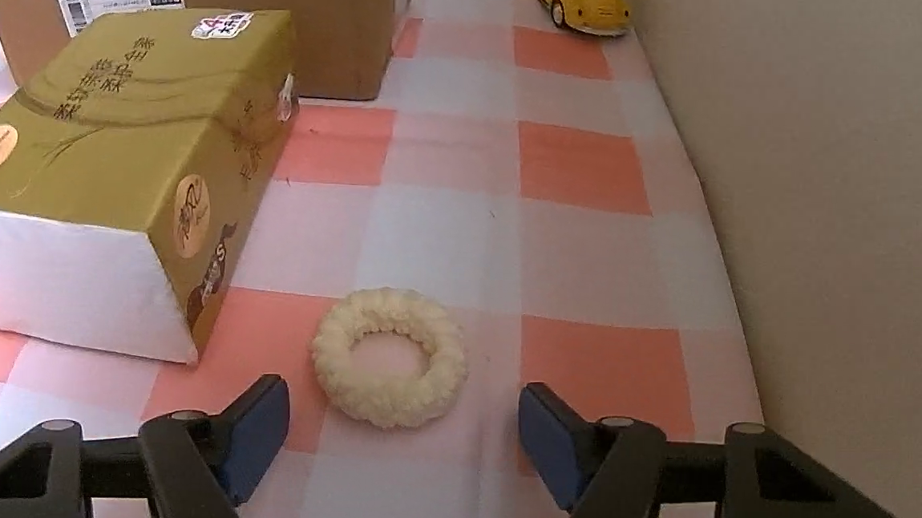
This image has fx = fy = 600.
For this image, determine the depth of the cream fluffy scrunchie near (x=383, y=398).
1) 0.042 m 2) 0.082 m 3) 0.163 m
3) 0.163 m

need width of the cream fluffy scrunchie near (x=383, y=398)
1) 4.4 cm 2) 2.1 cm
1) 4.4 cm

